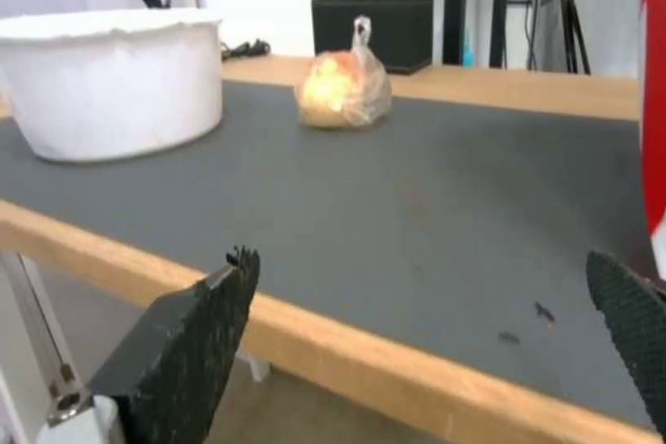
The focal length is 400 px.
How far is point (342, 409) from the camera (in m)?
1.232
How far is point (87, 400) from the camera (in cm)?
6.8
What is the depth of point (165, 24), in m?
0.364
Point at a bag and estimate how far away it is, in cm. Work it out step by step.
Location: (344, 91)
Edge pixels: (295, 93), (382, 64)
Size in pixels = sqrt((382 - 295)^2 + (93 - 64)^2) = 92 px
Actual size: about 10.4 cm
Depth = focal length * actual size / size in pixels = 400 * 10.4 / 92 = 45.2 cm
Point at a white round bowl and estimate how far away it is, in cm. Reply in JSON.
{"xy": [101, 85], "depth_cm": 36.0}
